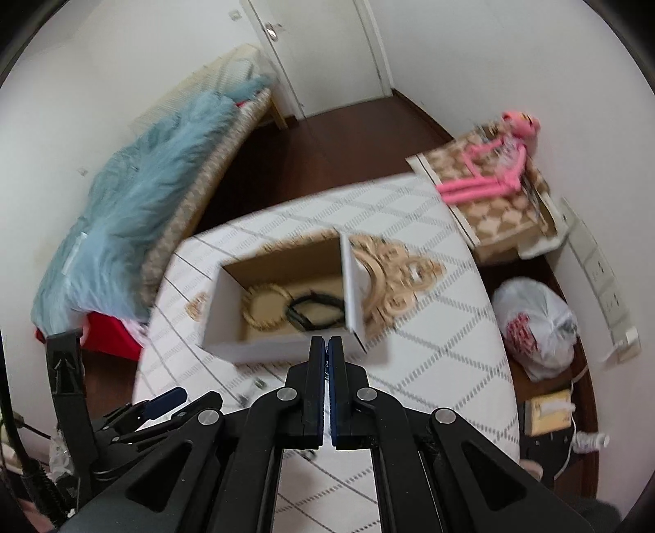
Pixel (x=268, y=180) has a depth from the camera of 1.48 meters.
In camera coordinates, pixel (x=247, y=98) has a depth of 1.34 meters.
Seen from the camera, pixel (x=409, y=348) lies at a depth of 0.25 meters.
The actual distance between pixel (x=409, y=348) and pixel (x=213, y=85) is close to 2.37 meters.
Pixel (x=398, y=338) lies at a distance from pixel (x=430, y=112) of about 1.56 meters.
